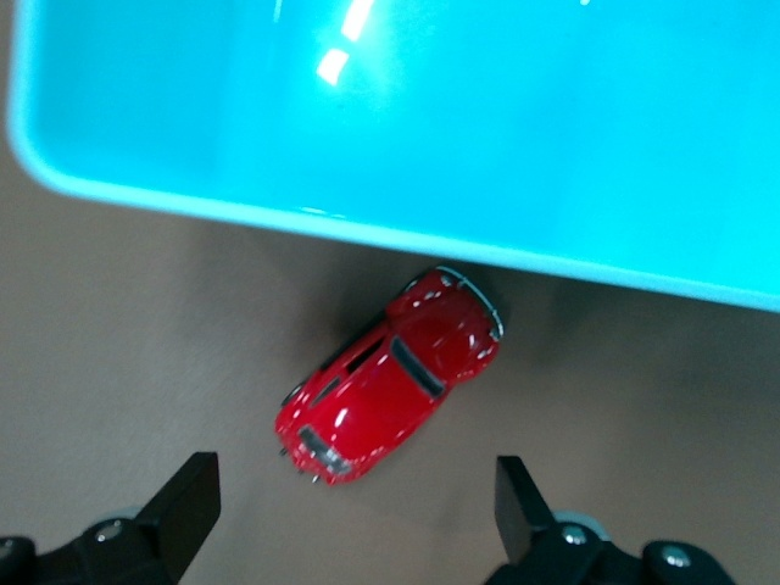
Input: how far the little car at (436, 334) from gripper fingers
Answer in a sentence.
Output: The little car at (436, 334) is located 6.2 cm from the end effector's fingertips.
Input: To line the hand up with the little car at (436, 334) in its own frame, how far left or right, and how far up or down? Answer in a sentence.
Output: The gripper should go 2.9 cm to the right and 3.9 cm up.
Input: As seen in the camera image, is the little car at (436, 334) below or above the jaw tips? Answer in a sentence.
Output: In the camera image, the little car at (436, 334) is above the jaw tips.
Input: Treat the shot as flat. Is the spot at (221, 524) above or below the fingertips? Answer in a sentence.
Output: In the shot, the spot at (221, 524) is below the fingertips.
